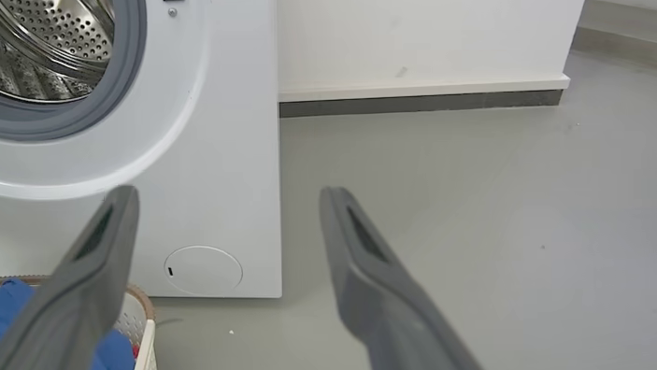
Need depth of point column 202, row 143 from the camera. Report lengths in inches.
I'd estimate 20.4 inches.
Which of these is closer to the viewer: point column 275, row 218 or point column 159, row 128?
The closer one is point column 159, row 128.
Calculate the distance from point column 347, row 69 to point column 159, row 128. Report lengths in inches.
Approximately 27.3 inches.
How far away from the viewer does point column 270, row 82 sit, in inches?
The camera is 19.0 inches from point column 270, row 82.
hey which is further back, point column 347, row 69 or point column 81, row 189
Point column 347, row 69 is further away.
